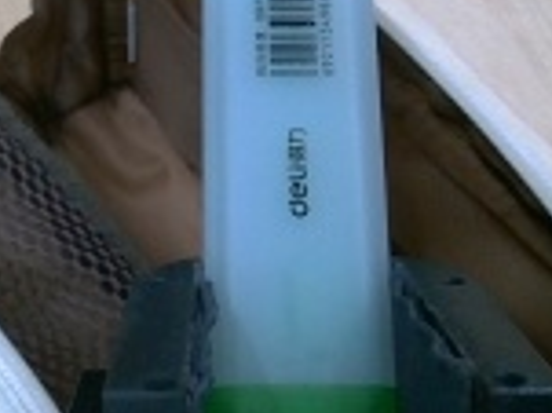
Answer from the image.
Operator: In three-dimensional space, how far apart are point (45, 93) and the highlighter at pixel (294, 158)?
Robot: 7.0 inches
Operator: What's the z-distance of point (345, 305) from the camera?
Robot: 3.2 inches
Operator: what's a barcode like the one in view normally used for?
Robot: scanning to identify a product
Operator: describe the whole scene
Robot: A pale, bluish-white item with a green end, a barcode and dark lettering sits between two dark gripper fingers. Behind it are brown, fabric-like folds, with dark mesh on the left. White edges show at the upper right and lower left.
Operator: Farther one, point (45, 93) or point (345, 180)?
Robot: point (45, 93)
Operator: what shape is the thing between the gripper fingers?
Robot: It's a long, straight-sided bar shape.
